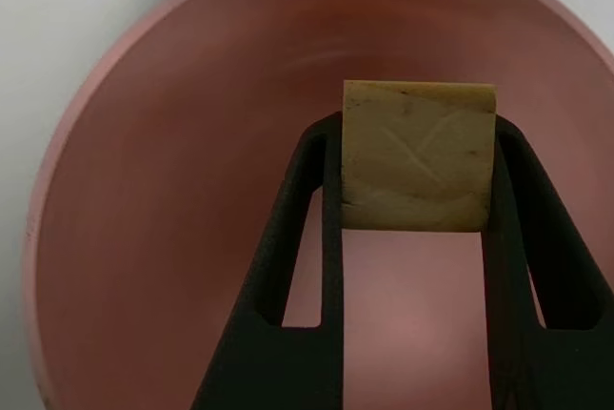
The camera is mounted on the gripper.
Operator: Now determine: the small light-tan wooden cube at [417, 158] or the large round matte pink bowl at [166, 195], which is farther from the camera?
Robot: the large round matte pink bowl
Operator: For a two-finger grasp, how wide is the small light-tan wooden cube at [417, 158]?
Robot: 2.7 cm
